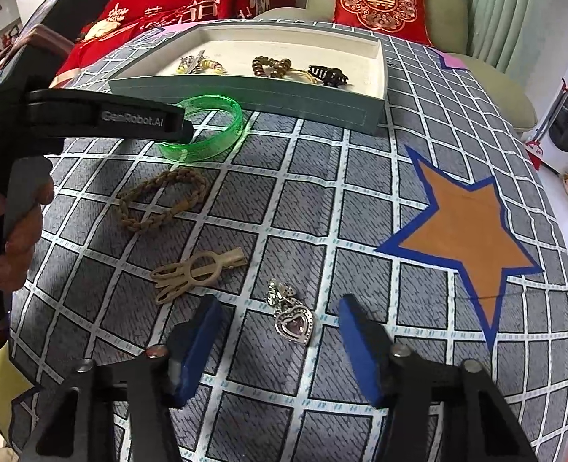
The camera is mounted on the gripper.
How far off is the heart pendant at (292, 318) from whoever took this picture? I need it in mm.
Estimated at 119 millimeters.
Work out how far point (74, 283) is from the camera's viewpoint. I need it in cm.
Roughly 12.4 centimeters from the viewpoint.
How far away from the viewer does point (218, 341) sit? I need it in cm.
Looks like 11.4 centimeters.
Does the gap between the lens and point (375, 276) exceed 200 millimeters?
no
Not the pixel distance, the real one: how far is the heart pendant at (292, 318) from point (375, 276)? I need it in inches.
I get 2.0 inches.
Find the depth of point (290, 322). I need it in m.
Depth: 0.119 meters.
